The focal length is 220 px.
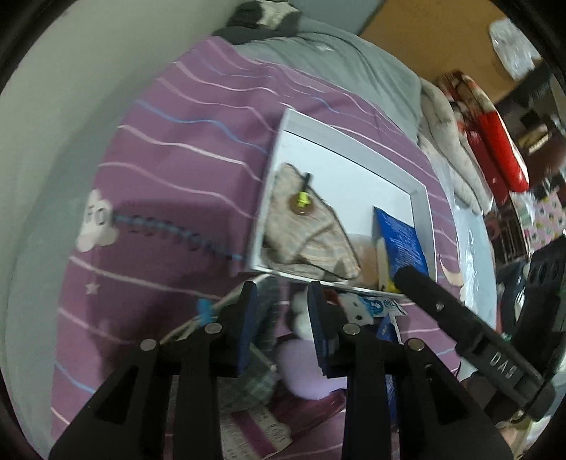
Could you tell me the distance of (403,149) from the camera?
33.8cm

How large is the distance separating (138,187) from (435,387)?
0.683 feet

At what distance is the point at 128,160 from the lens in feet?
0.47

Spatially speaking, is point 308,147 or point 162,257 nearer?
point 162,257

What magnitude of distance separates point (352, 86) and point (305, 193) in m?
0.44

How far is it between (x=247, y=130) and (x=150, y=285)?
0.601ft

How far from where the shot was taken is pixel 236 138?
207 millimetres

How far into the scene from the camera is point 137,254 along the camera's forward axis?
0.13 metres

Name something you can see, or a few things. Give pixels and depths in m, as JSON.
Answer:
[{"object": "plush", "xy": [304, 354], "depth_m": 0.145}, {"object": "green plaid pouch", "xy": [262, 361], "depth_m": 0.125}]

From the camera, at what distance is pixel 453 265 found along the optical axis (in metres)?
0.31

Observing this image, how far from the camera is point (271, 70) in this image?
0.26 metres

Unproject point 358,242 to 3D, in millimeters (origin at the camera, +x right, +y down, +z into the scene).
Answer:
(94, 10, 252)

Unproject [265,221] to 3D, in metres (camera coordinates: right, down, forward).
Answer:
(-0.012, -0.010, 0.171)

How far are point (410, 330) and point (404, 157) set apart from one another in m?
0.29

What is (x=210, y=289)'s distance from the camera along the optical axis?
0.16 meters

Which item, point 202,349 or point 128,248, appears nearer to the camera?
point 202,349

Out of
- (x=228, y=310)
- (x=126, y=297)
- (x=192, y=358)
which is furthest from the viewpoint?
(x=126, y=297)

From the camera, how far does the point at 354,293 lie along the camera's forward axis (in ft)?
0.66
